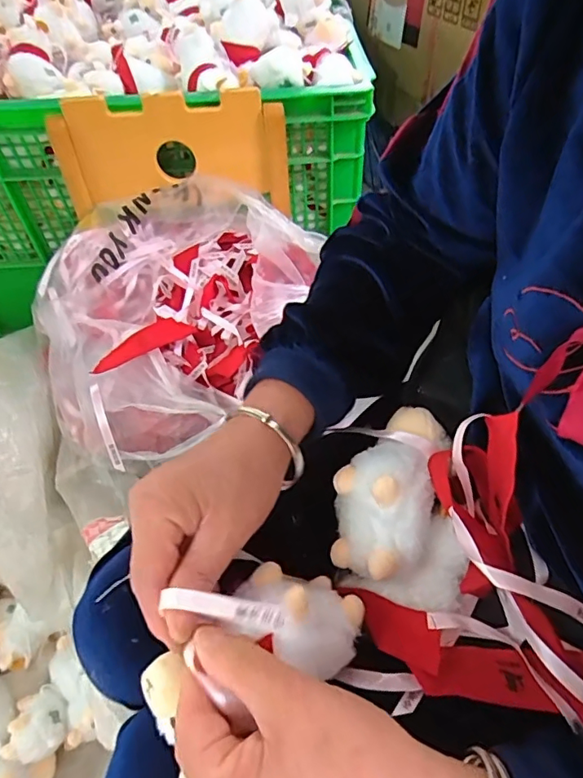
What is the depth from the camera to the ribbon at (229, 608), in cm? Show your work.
Edges: (160, 599), (284, 621)
True size across the view: about 6.2 cm
Apparent size = sqrt((284 - 160)^2 + (621 - 599)^2) = 126 px
Focal length: about 510 px
Depth = focal length * true size / apparent size = 510 * 6.2 / 126 = 25.1 cm
